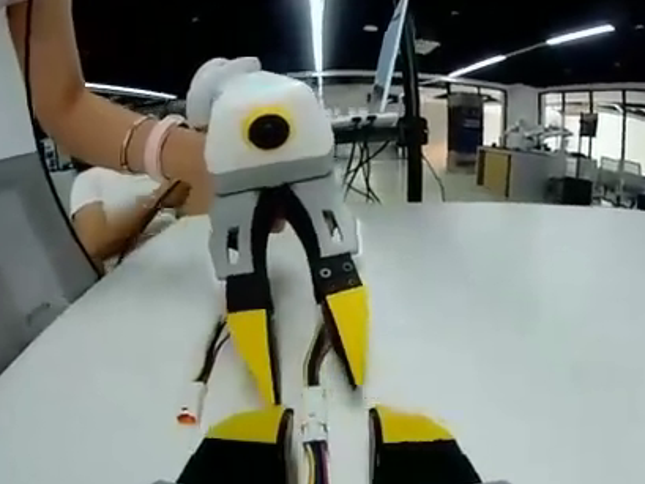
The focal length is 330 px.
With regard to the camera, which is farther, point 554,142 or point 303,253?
point 554,142

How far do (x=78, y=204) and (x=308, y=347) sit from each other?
31.77 inches

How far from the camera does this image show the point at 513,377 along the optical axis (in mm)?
154

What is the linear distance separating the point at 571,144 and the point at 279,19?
4.733 metres

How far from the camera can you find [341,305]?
0.162m

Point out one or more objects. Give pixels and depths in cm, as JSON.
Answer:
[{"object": "white connectors", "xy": [314, 416], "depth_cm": 12.9}]

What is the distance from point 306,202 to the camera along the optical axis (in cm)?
19.7

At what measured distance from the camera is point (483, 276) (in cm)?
28.3

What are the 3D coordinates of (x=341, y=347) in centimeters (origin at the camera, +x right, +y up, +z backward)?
(0.9, -5.1, -15.5)

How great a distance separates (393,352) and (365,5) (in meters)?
4.465

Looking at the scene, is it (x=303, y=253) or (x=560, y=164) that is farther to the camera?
(x=560, y=164)

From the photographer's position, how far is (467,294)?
25.3 centimetres

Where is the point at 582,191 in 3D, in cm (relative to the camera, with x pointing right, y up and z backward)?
(343.2, 73.9, -339.4)

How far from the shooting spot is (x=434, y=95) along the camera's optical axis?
212.47 inches

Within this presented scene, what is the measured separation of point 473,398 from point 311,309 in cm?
13.3

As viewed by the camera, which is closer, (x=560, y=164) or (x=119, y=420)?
(x=119, y=420)

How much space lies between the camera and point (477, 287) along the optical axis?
10.30 inches

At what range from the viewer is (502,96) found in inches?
207.67
